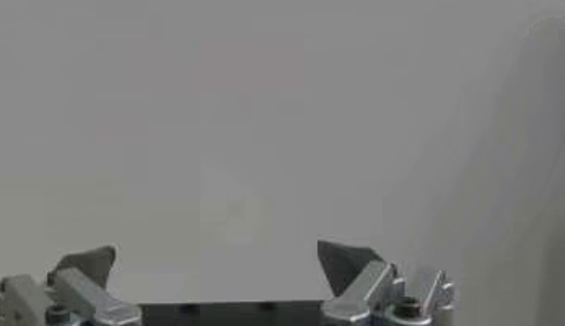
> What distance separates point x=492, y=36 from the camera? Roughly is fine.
I'd say 64cm.
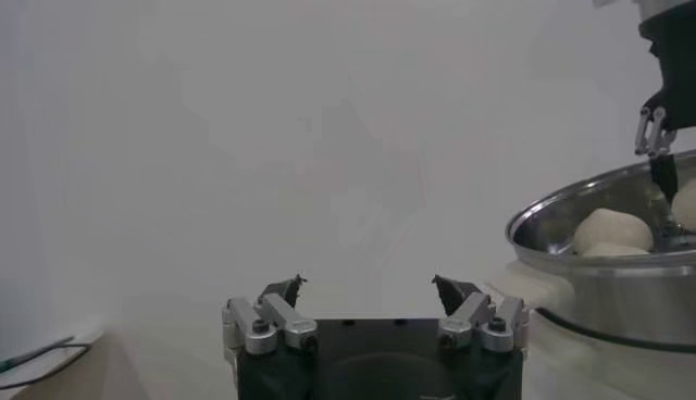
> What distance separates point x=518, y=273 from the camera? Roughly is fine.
I'd say 35cm.
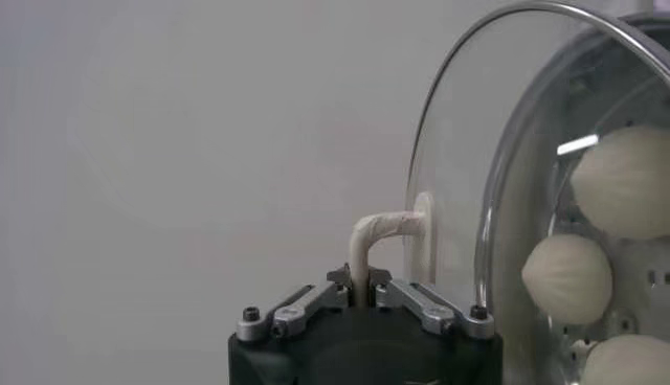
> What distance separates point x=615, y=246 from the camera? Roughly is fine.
I'd say 27cm.
